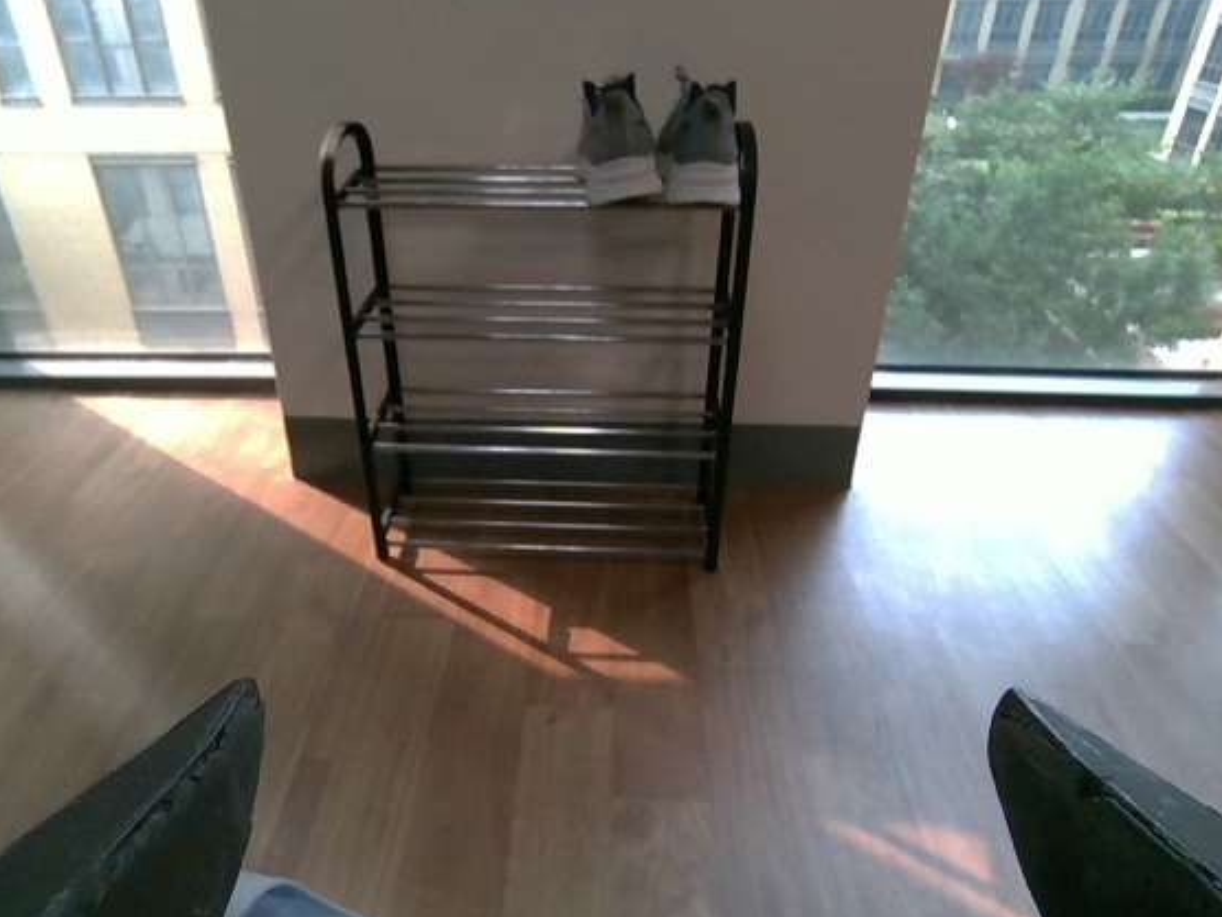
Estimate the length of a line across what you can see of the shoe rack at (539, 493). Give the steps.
True span ≈ 50.9 cm
Edge pixels: (538, 166), (538, 553)
Span in pixels = 553 − 166 = 387 px
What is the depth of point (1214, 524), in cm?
125.8
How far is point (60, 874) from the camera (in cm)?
6.7
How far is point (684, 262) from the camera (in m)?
1.181
